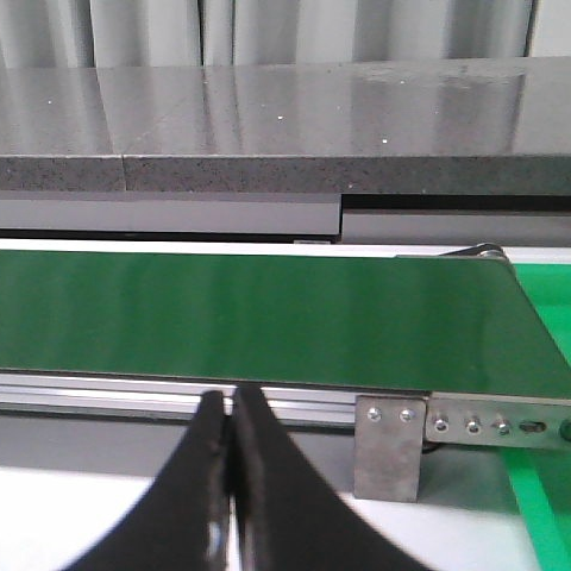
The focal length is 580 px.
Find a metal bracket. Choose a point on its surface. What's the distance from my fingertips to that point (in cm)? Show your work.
Where the fingertips would meet: pixel (241, 432), depth ≈ 11.7 cm
Metal bracket: pixel (390, 445), depth ≈ 30.0 cm
Ahead = object depth − fingertip depth = 30.0 − 11.7 = 18.3 cm
Right of the fingertips ≈ 8.1 cm
Down from the fingertips ≈ 5.7 cm
Total distance = √(ahead² + right² + down²) = √(18.3² + 8.1² + 5.7²) = 20.8 cm
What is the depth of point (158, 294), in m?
0.387
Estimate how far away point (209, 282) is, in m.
0.399
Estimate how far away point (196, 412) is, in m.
0.101
